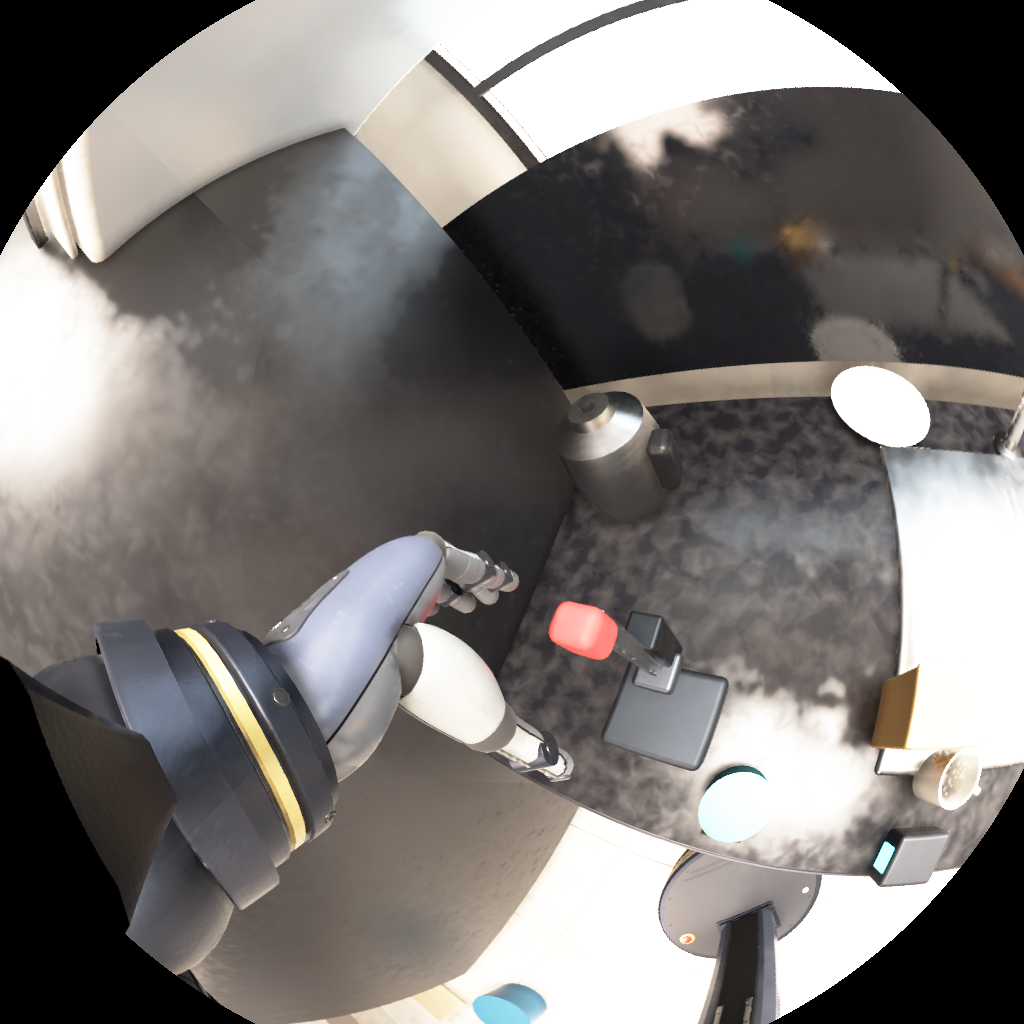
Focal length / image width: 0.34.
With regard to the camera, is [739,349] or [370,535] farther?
[739,349]

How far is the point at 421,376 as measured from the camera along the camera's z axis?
498 mm

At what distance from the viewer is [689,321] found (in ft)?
2.110

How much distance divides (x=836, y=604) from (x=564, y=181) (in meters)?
0.908

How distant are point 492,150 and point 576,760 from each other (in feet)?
4.450

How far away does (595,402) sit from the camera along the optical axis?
0.573 meters

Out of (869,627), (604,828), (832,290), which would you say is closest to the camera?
(869,627)

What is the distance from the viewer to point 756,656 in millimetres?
404

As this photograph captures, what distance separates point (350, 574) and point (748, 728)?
1.816 feet

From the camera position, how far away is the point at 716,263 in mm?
488

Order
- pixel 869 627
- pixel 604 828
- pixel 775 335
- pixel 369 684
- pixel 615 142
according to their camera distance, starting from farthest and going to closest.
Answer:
1. pixel 604 828
2. pixel 775 335
3. pixel 615 142
4. pixel 869 627
5. pixel 369 684

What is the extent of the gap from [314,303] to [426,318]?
19.1 cm

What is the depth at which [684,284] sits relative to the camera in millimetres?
569

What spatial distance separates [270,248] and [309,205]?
0.353 ft

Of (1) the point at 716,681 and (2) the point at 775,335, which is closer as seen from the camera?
(1) the point at 716,681

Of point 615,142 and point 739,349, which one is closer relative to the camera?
point 615,142

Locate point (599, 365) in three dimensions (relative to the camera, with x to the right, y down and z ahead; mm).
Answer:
(245, -410, 887)

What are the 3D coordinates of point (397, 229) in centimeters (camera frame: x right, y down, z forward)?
(-19.4, -47.9, 42.5)

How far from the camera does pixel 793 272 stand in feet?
1.326

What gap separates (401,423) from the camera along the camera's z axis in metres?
0.480

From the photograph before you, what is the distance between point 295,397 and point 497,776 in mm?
874

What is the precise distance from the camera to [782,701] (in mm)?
340

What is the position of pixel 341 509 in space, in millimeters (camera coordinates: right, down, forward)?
(-225, -3, 418)
